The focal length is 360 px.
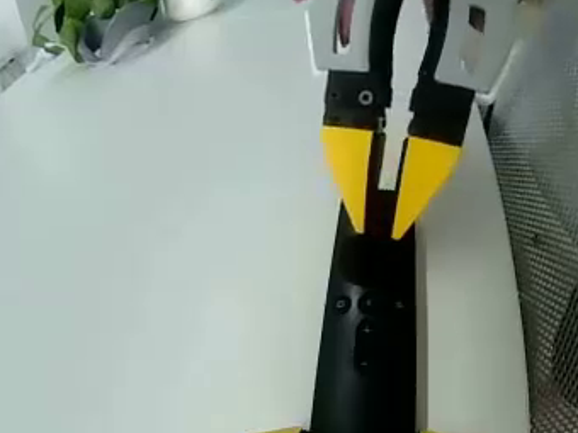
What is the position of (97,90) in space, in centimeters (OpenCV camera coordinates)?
(-26.7, -17.3, 41.8)

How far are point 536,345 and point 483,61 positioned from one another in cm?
12.4

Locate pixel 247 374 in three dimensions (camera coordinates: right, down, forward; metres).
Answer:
(-0.019, 0.064, 0.138)

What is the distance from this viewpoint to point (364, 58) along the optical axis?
0.122 meters

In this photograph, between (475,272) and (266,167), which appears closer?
(475,272)

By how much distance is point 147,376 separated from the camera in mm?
145

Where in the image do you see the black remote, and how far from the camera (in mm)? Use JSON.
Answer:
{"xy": [364, 377], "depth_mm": 115}

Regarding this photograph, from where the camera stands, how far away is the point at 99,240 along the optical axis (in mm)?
212

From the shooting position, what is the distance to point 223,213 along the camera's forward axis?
0.672 feet

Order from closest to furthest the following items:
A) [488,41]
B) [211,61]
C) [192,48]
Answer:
[488,41]
[211,61]
[192,48]

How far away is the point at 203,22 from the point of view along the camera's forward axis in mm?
542

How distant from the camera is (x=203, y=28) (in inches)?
20.27

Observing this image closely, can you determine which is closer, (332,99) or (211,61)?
(332,99)

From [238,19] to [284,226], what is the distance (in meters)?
0.462

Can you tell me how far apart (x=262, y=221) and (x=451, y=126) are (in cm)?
11.1

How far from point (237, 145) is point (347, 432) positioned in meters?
0.200

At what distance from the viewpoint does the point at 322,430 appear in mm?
103

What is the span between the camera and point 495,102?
0.797 feet
